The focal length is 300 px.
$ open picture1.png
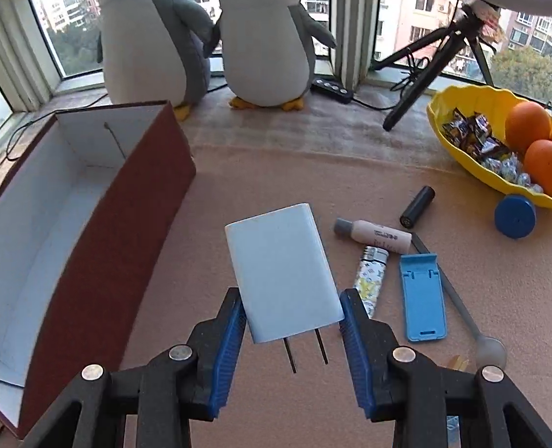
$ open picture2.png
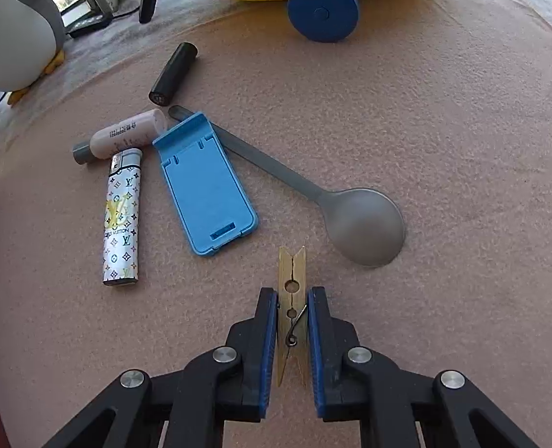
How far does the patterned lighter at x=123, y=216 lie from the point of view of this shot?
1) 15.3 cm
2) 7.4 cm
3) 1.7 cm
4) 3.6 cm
1
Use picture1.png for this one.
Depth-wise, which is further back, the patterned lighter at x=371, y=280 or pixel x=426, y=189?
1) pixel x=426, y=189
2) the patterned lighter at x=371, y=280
1
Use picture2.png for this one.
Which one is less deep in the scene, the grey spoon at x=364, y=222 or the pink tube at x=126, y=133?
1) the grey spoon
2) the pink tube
1
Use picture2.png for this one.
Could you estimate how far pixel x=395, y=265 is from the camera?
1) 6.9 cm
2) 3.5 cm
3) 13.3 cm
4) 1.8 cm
3
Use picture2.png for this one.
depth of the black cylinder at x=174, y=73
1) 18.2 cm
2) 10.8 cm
1
